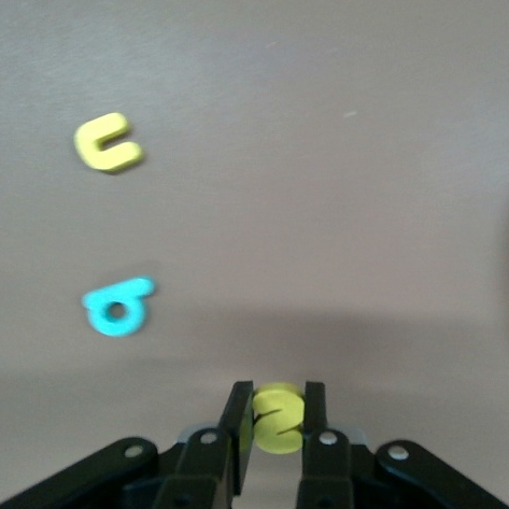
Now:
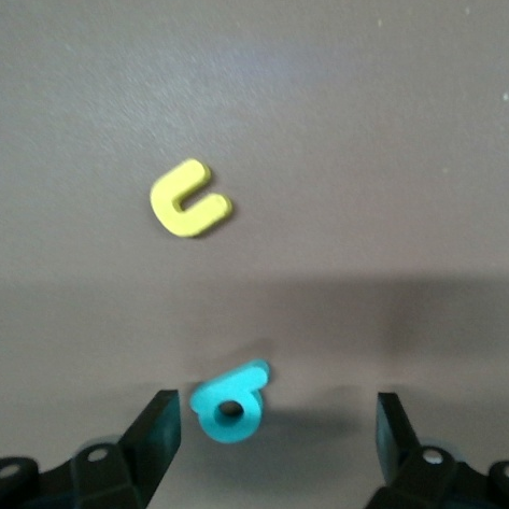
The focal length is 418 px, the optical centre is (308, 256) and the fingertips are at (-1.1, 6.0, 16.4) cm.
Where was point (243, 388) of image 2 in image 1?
[129, 294]
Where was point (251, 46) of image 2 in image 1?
[174, 39]
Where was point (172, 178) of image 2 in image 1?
[96, 123]
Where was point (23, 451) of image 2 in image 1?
out of view
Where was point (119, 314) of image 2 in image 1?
[34, 224]
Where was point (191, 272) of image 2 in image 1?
[100, 200]
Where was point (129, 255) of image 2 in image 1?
[50, 178]
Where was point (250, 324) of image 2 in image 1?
[143, 247]
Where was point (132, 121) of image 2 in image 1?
[70, 74]
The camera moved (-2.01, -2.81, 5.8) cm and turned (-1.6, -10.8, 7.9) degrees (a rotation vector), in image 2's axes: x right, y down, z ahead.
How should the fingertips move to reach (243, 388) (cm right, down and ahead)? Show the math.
In image 1: (129, 294)
Lens distortion: small
With the camera's turn undone = (129, 294) rotated by (1.6, 10.8, -7.9) degrees = (222, 298)
Parallax in y = 298 - 388 = -90 px
Pixels from centre = 298 - 256 = 42 px
Depth = (focal length · move down - pixels from centre · move ahead) / parallax = (418 · (-2.81) - 42 · 5.8) / (-90) = (-1174.58 - 243.6) / (-90) = -1418.18 / (-90) = 15.8 cm
Right of the camera = (x - centre x) · depth / focal length = (243 - 308) · 15.8 / 418 = -2.5 cm
Down from the camera = (y - centre y) · depth / focal length = (388 - 256) · 15.8 / 418 = 5.0 cm
From the fingertips = (right, down, depth) - fingertips = (-2.5, 5.0, 15.8) - (-1.1, 6.0, 16.4) = (-1.4, -1.0, -0.6) cm
Between the fingers? maybe
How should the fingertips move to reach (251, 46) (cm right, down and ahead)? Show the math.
In image 1: (174, 39)
Lens distortion: small
With the camera's turn undone = (174, 39) rotated by (1.6, 10.8, -7.9) degrees = (227, 49)
Parallax in x = 227 - 251 = -24 px
Pixels from centre = 227 - 308 = -81 px
Depth = (focal length · move right - pixels from centre · move ahead) / parallax = (418 · (-2.01) - (-81) · 5.8) / (-24) = (-840.18 - (-469.8)) / (-24) = -370.38 / (-24) = 15.4 cm
Right of the camera = (x - centre x) · depth / focal length = (251 - 308) · 15.4 / 418 = -2.1 cm
Down from the camera = (y - centre y) · depth / focal length = (46 - 256) · 15.4 / 418 = -7.7 cm
From the fingertips = (right, down, depth) - fingertips = (-2.1, -7.7, 15.4) - (-1.1, 6.0, 16.4) = (-1.0, -13.7, -1.0) cm
Between the fingers? no
